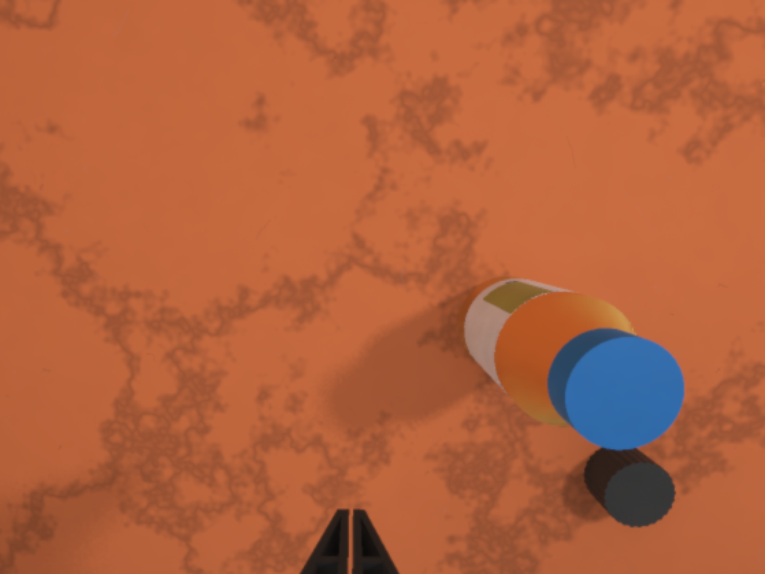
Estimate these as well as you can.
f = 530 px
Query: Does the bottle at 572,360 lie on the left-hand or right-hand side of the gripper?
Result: Right
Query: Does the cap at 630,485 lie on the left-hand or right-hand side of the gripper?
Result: Right
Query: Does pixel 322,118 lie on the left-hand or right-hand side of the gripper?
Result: Left
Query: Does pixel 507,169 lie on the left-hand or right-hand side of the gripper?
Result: Right
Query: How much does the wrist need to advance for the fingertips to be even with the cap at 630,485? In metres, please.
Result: 0.117 metres
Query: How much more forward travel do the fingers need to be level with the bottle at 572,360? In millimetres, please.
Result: 29 millimetres
